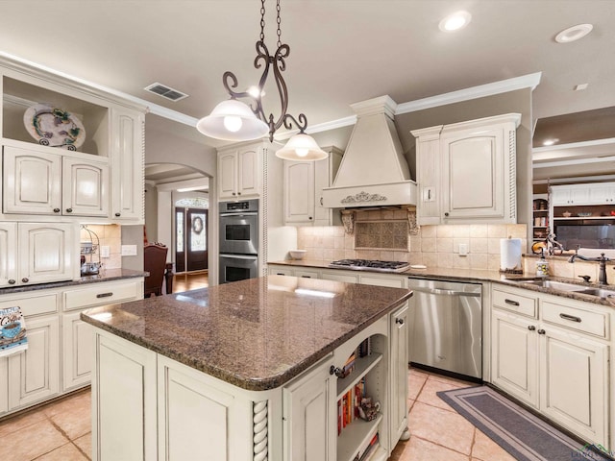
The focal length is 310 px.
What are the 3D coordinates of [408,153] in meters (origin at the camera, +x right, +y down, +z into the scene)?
(1.16, -0.88, 3.57)

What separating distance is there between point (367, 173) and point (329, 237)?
44.1 inches

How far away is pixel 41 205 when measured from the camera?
2377mm

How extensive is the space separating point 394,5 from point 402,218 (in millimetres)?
2147

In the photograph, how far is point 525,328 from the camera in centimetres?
228

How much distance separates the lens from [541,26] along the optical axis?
2186 millimetres

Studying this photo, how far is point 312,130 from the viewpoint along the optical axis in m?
4.32

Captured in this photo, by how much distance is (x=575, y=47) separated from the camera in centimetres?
243

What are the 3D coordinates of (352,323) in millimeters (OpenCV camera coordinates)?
(181, 376, 1267)

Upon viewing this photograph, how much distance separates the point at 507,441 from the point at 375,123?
116 inches

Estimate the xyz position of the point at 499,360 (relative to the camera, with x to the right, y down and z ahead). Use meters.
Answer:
(1.54, 1.05, 2.52)

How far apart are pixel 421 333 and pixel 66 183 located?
3284 mm

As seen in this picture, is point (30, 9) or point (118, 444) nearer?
point (118, 444)

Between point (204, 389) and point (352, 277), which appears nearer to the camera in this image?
point (204, 389)

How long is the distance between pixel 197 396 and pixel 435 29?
2654mm

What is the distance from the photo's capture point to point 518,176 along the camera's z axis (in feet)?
9.78

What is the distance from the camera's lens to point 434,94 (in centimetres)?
330

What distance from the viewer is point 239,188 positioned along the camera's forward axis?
160 inches

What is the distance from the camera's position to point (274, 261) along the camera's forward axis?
3939mm

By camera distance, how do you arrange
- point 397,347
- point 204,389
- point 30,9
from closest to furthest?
1. point 204,389
2. point 397,347
3. point 30,9

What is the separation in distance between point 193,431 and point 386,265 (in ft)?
8.57

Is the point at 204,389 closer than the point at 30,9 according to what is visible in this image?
Yes

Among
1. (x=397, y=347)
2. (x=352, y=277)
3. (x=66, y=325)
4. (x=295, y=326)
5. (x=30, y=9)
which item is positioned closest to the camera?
(x=295, y=326)
